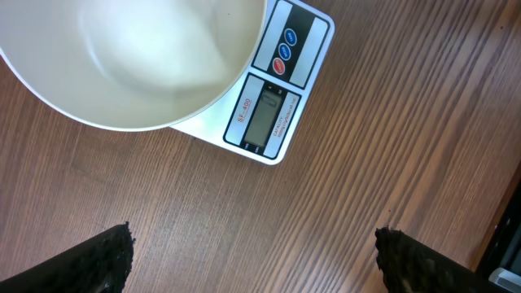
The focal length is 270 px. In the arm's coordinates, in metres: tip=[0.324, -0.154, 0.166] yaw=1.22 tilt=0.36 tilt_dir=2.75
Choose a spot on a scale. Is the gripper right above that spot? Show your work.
Scale: at (248, 123)
Where the gripper would land: (257, 164)
Gap right in the picture: about -0.009 m
Gap up in the picture: about 0.042 m
Picture right, in the arm's axes = (cos(yaw), sin(yaw)) = (cos(1.22), sin(1.22)) = (0.344, 0.939)
Picture up, in the arm's axes = (-sin(yaw), cos(yaw)) = (-0.939, 0.344)
Move = gap right * picture right + gap up * picture up = -0.009 * (0.344, 0.939) + 0.042 * (-0.939, 0.344) = (-0.043, 0.006) m
Goal = tip + move = (0.324, -0.154) + (-0.043, 0.006) = (0.281, -0.148) m
Distance to move = sqrt((-0.043)^2 + 0.006^2) = 0.043 m
Lined up (within 0.02 m)? 0.043 >= 0.02, so no
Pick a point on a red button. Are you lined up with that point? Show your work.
Red button: at (279, 67)
Where the gripper would land: (257, 164)
Gap right in the picture: about 0.019 m
Gap up in the picture: about 0.094 m
Picture right, in the arm's axes = (cos(yaw), sin(yaw)) = (cos(1.22), sin(1.22)) = (0.344, 0.939)
Picture up, in the arm's axes = (-sin(yaw), cos(yaw)) = (-0.939, 0.344)
Move = gap right * picture right + gap up * picture up = 0.019 * (0.344, 0.939) + 0.094 * (-0.939, 0.344) = (-0.082, 0.050) m
Goal = tip + move = (0.324, -0.154) + (-0.082, 0.050) = (0.242, -0.104) m
Distance to move = sqrt((-0.082)^2 + 0.050^2) = 0.096 m
Lined up (within 0.02 m)? 0.096 >= 0.02, so no
